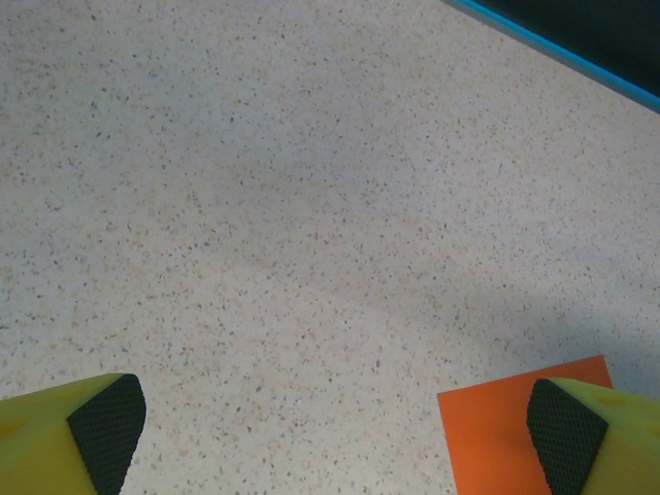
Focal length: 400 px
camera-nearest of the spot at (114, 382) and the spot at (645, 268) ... the spot at (114, 382)
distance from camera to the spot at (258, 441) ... 0.278 m
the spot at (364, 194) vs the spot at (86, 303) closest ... the spot at (86, 303)
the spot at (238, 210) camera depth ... 0.318 m
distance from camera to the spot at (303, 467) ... 0.282 m
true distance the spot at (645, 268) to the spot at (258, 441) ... 0.441 m
